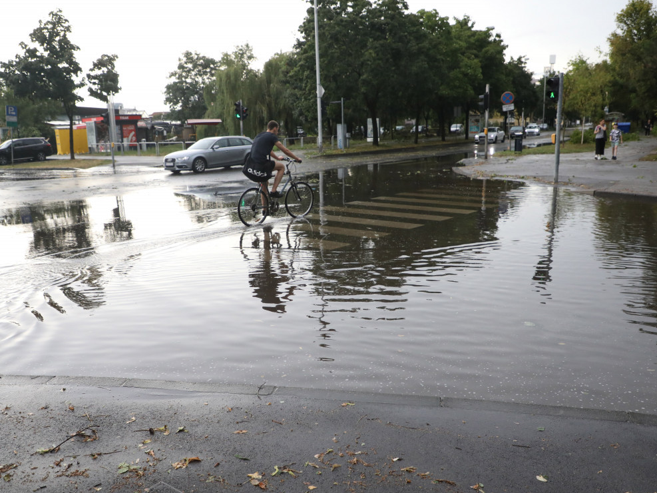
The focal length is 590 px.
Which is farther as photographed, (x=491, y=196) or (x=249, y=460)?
(x=491, y=196)

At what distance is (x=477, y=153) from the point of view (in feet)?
118

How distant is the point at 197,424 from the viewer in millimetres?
3574

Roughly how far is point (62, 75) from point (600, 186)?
31460mm

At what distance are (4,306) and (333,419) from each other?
180 inches

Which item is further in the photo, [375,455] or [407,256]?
[407,256]

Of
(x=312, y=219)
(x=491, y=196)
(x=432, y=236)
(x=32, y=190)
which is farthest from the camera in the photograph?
(x=32, y=190)

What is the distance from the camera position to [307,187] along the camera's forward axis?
12966 millimetres

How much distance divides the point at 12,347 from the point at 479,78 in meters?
54.6

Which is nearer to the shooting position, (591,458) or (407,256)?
(591,458)

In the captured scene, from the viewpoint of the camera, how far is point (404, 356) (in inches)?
188

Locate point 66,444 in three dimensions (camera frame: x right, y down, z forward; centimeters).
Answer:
(-152, 114, 335)

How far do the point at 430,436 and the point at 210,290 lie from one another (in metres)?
4.08

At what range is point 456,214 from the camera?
1229 centimetres

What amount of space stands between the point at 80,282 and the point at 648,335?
644cm

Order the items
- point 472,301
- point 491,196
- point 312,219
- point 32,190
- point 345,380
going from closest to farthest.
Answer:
1. point 345,380
2. point 472,301
3. point 312,219
4. point 491,196
5. point 32,190

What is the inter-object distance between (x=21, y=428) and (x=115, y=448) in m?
0.71

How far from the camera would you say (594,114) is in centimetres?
4704

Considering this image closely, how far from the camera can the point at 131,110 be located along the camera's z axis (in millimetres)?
78726

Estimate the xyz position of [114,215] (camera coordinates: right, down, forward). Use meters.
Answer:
(-5.01, -0.72, 13.58)

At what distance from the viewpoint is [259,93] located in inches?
2052

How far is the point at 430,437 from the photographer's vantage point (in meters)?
3.40

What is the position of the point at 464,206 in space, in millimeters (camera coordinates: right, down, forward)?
(3089, -903, 13447)
